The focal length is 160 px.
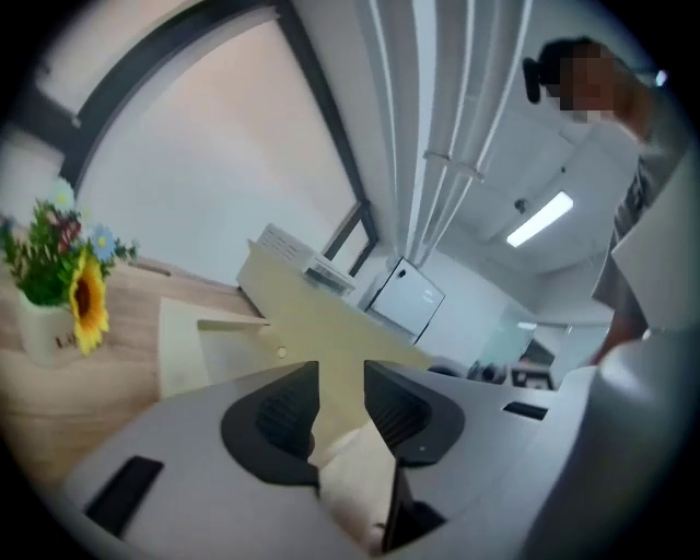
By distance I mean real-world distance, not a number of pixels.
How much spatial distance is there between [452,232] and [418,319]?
6.694ft

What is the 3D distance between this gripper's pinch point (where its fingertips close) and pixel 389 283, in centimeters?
231.6

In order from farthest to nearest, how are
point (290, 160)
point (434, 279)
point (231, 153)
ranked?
point (434, 279)
point (290, 160)
point (231, 153)

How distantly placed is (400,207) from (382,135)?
1.039m

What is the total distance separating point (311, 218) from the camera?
120.3 centimetres

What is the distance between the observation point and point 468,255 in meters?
2.855

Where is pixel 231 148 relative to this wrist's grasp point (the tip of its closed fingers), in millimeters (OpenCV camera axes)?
(-509, -633, 399)

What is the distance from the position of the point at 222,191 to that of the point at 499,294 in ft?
13.644

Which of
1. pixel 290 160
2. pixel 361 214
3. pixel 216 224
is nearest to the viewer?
pixel 216 224

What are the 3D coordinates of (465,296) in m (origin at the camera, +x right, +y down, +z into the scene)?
(2.266, 0.307, 2.726)

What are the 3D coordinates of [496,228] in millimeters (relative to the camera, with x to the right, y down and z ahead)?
(2684, -952, 2272)

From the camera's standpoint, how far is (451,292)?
280.8 centimetres

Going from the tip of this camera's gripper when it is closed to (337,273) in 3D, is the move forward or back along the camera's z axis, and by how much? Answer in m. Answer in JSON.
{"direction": "forward", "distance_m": 0.482}

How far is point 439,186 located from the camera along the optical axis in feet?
3.546

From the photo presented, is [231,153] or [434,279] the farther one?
[434,279]

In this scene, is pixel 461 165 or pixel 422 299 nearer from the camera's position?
pixel 461 165

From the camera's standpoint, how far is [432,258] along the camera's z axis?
3.044m

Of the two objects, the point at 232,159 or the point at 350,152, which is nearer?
the point at 232,159

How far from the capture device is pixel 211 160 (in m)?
0.477

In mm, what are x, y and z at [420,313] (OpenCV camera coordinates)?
(1210, 532, 2522)

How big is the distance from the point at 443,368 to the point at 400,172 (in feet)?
4.928

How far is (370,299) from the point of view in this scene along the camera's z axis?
2544 millimetres

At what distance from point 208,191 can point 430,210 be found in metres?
1.691

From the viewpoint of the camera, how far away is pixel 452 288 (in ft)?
9.249

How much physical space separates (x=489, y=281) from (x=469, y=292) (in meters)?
0.516

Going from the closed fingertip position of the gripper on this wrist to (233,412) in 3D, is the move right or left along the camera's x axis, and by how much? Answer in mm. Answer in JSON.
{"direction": "left", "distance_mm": 52}

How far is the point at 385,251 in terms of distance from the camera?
7.937ft
